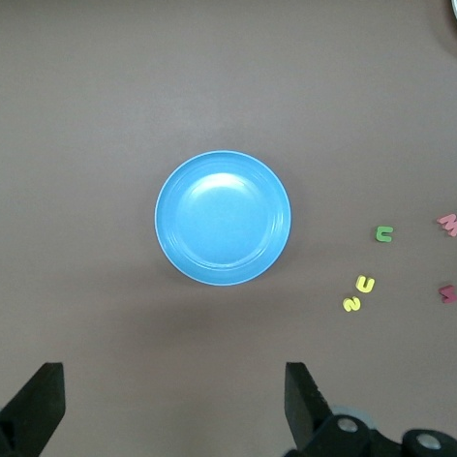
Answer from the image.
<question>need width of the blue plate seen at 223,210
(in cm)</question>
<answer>~19.7 cm</answer>
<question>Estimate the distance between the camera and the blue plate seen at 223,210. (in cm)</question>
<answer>~56.2 cm</answer>
